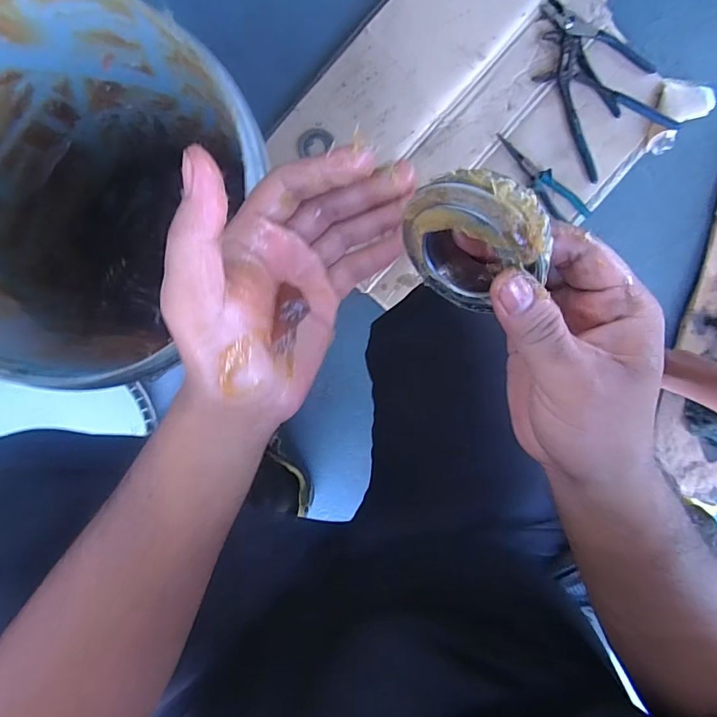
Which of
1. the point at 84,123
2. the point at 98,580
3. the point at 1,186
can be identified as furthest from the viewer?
the point at 84,123

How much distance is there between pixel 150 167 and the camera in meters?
0.634

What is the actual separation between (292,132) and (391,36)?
0.702ft

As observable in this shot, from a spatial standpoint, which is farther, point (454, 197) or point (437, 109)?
point (437, 109)

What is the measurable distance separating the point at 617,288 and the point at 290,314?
0.493 ft

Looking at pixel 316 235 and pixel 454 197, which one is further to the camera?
pixel 316 235

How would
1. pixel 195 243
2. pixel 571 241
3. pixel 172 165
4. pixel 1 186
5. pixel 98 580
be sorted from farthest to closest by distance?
pixel 172 165
pixel 1 186
pixel 98 580
pixel 571 241
pixel 195 243

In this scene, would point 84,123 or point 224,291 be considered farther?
point 84,123

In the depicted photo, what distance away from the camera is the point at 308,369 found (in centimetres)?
24.9

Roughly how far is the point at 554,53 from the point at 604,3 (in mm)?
116

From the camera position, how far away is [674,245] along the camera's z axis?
0.727 meters

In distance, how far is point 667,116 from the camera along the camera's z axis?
2.353ft

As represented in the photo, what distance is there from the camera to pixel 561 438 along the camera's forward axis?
0.201 meters

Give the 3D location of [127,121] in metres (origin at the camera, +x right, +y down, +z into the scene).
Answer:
(-0.282, -0.288, 0.539)

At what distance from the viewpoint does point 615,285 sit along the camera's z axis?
19.9 centimetres

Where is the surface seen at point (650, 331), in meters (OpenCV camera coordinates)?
(0.128, -0.012, 0.195)

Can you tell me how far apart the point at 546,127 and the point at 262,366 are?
724 millimetres

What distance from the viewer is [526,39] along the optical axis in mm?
704

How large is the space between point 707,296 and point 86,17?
2.989 feet

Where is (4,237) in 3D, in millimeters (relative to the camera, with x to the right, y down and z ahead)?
(-386, -132, 485)

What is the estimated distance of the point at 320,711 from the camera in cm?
22.7

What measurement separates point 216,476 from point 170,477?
0.84 inches

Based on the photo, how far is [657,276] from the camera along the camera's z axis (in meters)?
0.720
